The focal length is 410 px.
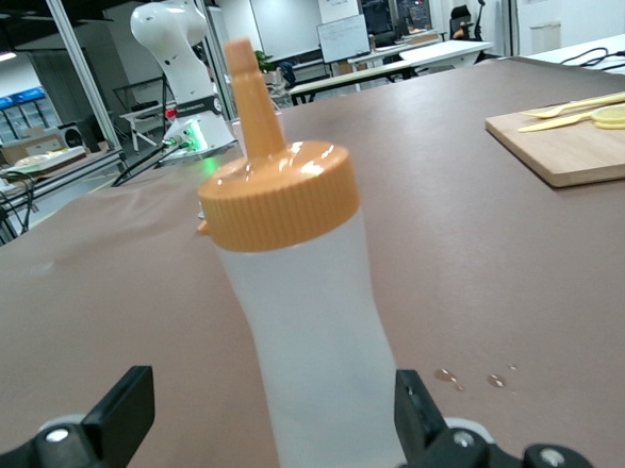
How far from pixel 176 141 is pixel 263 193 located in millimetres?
1150

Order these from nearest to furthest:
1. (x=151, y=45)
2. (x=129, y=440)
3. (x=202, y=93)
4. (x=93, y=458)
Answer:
(x=93, y=458), (x=129, y=440), (x=151, y=45), (x=202, y=93)

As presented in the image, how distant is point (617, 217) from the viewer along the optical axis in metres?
0.364

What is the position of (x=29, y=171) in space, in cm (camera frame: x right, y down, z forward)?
(-119.3, -26.3, 169.5)

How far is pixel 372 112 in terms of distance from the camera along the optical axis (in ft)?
3.765

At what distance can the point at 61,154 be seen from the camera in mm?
1859

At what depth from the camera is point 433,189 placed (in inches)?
20.53

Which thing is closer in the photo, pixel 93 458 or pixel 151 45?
pixel 93 458

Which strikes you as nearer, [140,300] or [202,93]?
[140,300]

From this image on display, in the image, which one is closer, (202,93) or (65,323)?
(65,323)

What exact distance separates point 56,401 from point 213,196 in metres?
0.280

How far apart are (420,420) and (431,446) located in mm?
12

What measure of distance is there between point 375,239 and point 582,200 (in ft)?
0.677

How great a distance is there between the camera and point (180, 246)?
0.543 m

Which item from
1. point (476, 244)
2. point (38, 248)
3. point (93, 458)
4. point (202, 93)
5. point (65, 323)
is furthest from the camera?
point (202, 93)

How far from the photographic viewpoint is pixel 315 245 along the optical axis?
12.2 centimetres

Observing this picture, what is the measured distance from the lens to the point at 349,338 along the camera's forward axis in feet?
0.454

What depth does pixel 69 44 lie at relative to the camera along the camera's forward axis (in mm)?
1820

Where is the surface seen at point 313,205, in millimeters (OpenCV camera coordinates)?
(0, -8, 117)

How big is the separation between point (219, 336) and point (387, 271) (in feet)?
0.505

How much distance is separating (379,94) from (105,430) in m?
1.458

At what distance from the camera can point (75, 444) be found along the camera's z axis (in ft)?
0.335

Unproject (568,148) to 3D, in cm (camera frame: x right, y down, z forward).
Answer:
(31.2, -10.5, 50.3)
